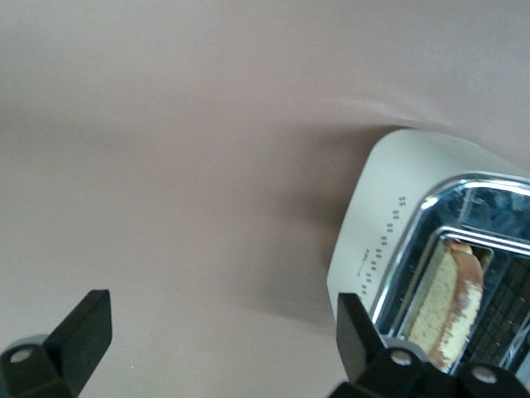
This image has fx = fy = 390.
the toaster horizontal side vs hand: right
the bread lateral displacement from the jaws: right 16.2 centimetres
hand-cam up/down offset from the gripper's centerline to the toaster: up 2.1 centimetres
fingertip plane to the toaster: 13.8 centimetres
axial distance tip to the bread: 12.3 centimetres
